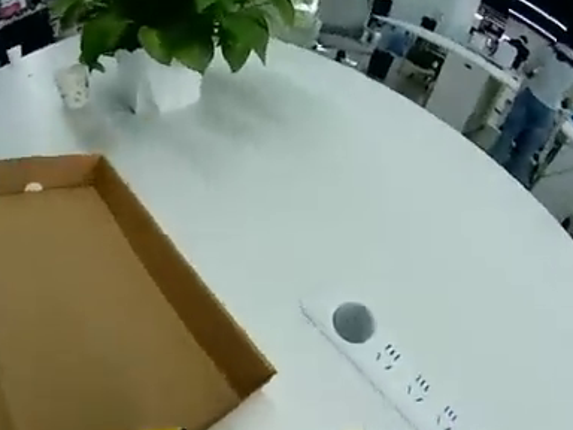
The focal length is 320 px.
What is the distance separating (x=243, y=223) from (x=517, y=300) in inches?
14.59

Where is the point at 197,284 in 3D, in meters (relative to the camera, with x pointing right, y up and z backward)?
(-0.066, -0.051, -0.224)

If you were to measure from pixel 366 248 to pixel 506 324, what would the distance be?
0.207m

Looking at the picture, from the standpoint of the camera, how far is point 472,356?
0.265 m

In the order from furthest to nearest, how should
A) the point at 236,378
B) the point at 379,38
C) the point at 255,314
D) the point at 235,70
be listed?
the point at 379,38
the point at 235,70
the point at 255,314
the point at 236,378

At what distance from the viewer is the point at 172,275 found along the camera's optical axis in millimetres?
240

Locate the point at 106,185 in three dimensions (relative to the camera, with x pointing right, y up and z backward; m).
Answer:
(-0.191, 0.040, -0.302)

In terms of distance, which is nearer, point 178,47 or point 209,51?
point 178,47

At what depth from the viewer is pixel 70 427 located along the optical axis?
4.45 inches

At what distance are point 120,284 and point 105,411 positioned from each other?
0.375 feet

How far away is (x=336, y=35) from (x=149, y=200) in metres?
3.313

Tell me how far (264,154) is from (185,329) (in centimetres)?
27.1

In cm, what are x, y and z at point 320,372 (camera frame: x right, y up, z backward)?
(3.0, -12.7, -23.4)

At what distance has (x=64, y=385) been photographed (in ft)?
0.435

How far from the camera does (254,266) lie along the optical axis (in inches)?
11.71

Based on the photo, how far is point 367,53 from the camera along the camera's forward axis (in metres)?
2.775

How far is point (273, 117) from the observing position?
1.689 ft

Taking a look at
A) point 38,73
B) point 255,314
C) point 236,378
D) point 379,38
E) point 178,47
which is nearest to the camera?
point 236,378

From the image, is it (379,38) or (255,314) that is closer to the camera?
(255,314)

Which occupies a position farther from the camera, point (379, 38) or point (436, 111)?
point (379, 38)

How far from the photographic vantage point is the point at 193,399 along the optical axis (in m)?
0.179

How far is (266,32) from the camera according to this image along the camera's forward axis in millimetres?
366

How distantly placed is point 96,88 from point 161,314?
0.585 meters
